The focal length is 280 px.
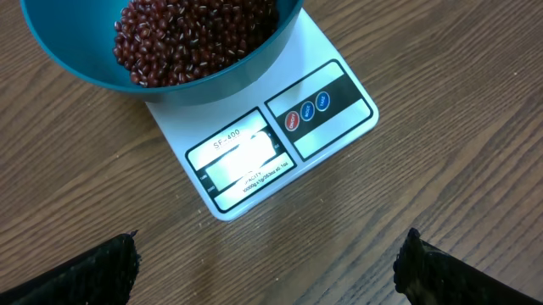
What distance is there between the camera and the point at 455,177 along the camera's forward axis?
0.706 feet

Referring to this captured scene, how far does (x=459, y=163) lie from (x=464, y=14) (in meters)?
0.14

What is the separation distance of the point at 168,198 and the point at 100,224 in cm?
6.0

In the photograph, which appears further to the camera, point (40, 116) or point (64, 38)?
point (40, 116)

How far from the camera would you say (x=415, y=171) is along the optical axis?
0.22m

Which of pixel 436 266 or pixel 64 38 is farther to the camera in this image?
pixel 64 38

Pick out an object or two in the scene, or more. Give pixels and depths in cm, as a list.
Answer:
- wooden desk [441,170]: 21.7 cm
- flat white square digital scale [255,161]: 21.0 cm

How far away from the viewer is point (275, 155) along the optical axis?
0.692 ft

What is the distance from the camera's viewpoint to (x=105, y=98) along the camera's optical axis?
0.25 m

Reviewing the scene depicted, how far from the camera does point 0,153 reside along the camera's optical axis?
0.795ft

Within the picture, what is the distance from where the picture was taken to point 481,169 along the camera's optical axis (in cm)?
21.5

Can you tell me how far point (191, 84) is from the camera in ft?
0.43

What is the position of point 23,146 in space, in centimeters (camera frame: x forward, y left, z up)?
(24.3, 22.2, 0.7)

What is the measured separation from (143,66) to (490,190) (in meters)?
0.28

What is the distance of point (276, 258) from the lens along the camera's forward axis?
0.691ft

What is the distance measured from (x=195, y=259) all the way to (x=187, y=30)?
0.555ft

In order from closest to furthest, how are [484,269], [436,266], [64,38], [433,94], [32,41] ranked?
[436,266], [64,38], [484,269], [433,94], [32,41]

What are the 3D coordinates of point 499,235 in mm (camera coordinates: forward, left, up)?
(204, -170, -62)
